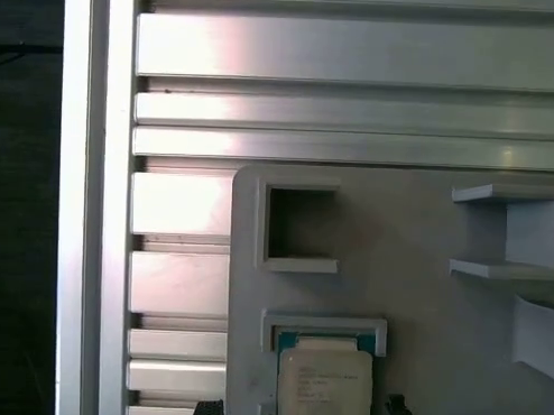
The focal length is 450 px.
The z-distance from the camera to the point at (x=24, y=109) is 109 cm.
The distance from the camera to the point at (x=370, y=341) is 20 cm.
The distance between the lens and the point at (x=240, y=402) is 21 cm.
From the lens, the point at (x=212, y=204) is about 22 cm away.
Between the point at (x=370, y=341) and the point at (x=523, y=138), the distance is 13 cm.
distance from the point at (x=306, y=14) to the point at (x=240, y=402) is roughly 20 cm
